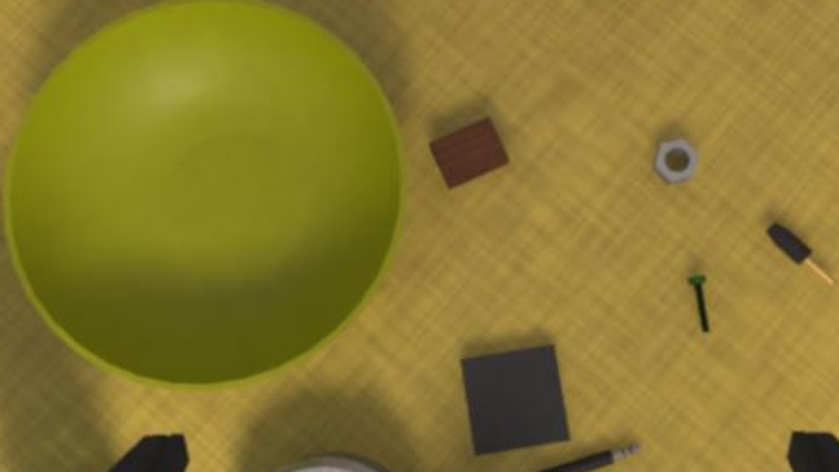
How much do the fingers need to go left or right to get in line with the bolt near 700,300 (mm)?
right: 102 millimetres
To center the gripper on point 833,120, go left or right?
right
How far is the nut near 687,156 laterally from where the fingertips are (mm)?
right: 98 millimetres
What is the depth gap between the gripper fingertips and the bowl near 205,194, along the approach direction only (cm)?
29.3 centimetres
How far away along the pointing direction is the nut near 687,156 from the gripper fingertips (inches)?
11.8 inches
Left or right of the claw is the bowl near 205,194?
left
